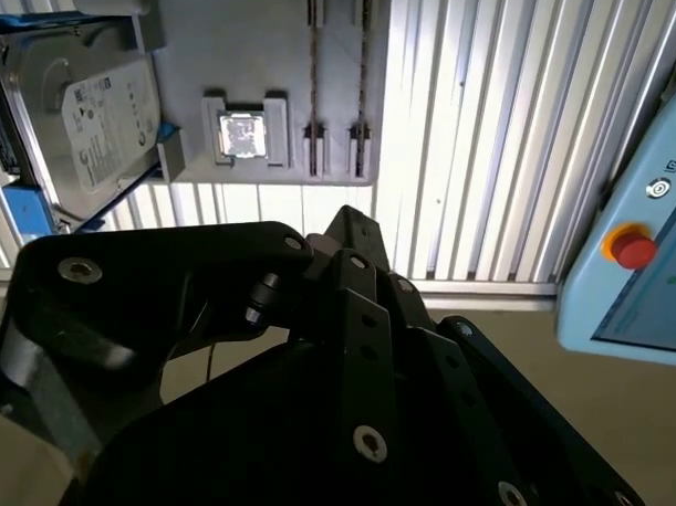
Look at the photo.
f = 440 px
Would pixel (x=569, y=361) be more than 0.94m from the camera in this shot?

No.

